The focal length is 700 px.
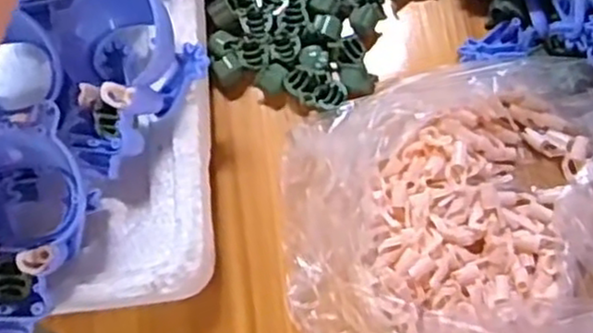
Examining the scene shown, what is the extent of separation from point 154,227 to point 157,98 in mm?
62

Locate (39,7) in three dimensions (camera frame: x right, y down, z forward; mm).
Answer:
(-126, -79, 367)

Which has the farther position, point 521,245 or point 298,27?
point 298,27

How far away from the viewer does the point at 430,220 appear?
34.8 cm

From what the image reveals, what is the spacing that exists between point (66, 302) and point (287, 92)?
0.496 feet

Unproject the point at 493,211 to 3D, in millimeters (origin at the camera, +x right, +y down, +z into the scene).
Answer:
(101, 23, 350)

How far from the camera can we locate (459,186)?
0.35 metres

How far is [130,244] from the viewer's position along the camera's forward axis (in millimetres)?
347

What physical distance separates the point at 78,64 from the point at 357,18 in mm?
147

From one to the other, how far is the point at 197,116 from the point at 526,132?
173mm

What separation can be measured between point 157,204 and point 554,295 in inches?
7.72

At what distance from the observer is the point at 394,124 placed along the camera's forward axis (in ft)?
1.17

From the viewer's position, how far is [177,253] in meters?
0.33

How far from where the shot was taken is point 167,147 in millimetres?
354

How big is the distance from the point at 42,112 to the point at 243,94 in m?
0.12

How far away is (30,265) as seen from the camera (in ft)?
1.05

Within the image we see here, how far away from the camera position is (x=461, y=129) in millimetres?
361

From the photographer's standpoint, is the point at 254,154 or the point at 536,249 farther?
the point at 254,154

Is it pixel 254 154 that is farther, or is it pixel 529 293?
pixel 254 154

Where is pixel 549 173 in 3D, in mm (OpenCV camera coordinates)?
(136, 4, 365)

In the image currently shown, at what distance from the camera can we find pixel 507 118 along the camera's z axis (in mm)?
367
